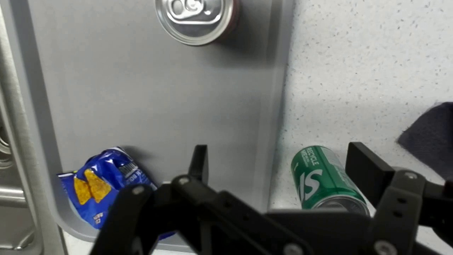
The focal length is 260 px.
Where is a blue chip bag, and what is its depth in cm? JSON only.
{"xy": [103, 188], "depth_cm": 30.9}
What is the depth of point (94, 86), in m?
0.311
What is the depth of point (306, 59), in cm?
28.2
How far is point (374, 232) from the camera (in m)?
0.073
